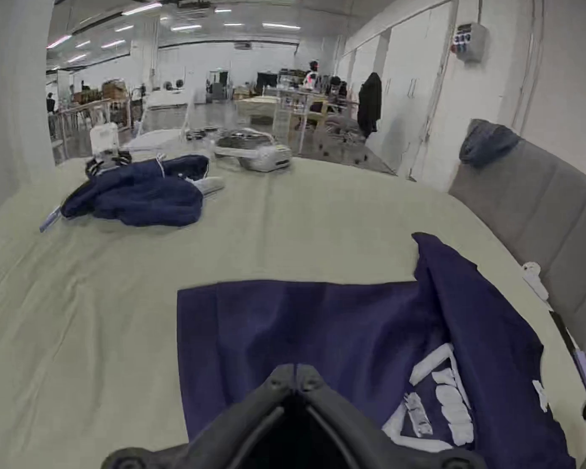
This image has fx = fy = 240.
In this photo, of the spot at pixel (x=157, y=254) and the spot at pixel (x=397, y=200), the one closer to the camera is the spot at pixel (x=157, y=254).
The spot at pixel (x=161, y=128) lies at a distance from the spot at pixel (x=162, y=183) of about 147.5 cm.
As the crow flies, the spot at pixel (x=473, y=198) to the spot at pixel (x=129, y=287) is 115.8 cm.
